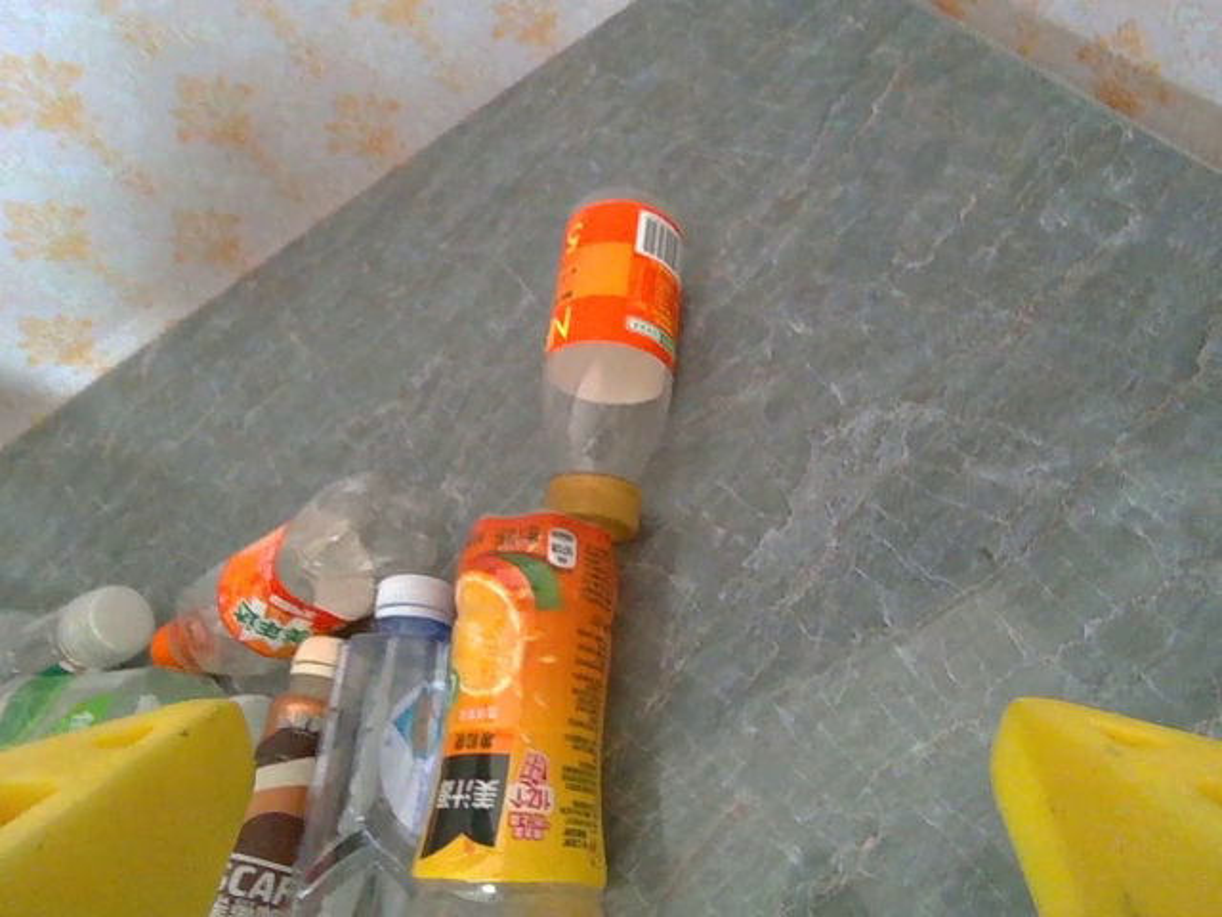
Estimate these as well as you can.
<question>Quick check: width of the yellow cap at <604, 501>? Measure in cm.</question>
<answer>2.0</answer>
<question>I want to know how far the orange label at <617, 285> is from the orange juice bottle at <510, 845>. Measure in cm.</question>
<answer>21.6</answer>
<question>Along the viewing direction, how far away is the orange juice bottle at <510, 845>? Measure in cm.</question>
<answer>22.5</answer>
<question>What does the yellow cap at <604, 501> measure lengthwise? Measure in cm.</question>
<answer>3.8</answer>
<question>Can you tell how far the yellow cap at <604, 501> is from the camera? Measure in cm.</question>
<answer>29.5</answer>
